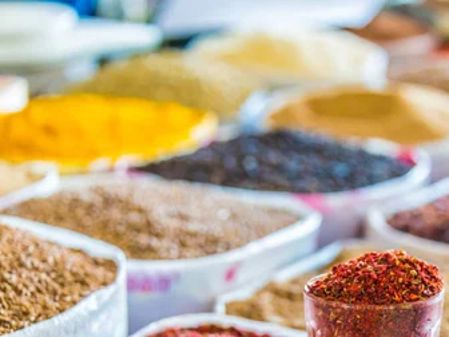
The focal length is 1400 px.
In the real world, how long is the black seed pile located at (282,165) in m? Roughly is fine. Maybe 0.3 meters.
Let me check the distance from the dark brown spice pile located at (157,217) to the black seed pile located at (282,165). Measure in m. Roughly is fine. I'd say 0.3 meters.
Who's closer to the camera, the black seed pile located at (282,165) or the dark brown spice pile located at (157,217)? The dark brown spice pile.
